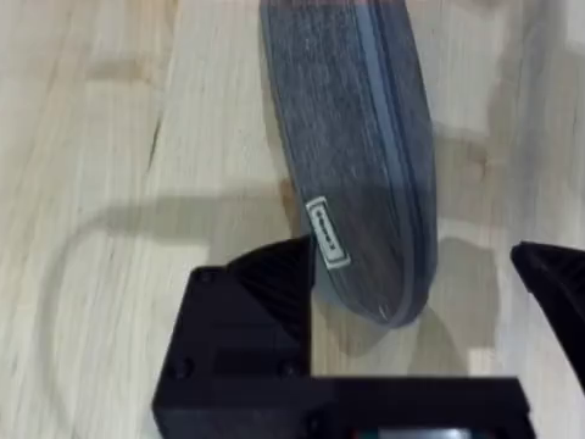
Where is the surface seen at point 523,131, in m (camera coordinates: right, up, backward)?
(0.159, 0.061, -0.299)

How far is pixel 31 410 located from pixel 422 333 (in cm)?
23.0

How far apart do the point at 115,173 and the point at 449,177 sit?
21.2 cm

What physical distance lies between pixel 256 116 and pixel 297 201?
6.1 cm

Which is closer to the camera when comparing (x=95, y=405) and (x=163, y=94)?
(x=95, y=405)

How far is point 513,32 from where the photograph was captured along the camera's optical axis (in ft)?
1.012

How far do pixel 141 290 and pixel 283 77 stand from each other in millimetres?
147

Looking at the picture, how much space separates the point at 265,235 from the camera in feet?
0.905

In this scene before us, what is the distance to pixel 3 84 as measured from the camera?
0.277 m

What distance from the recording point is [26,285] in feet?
0.859

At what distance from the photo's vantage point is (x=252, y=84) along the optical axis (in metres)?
0.288

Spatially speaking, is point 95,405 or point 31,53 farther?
point 31,53

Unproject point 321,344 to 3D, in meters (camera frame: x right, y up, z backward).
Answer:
(0.018, -0.076, -0.269)

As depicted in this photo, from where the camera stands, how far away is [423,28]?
30.4cm

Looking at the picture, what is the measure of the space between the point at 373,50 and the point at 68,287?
212 millimetres

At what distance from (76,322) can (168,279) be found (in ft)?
0.183

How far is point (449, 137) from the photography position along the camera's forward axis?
0.966ft

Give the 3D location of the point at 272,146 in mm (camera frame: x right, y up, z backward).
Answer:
(-13, 46, -284)

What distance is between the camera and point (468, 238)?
28.6 centimetres

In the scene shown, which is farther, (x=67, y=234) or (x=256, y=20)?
(x=256, y=20)

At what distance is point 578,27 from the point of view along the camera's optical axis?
31.3 centimetres
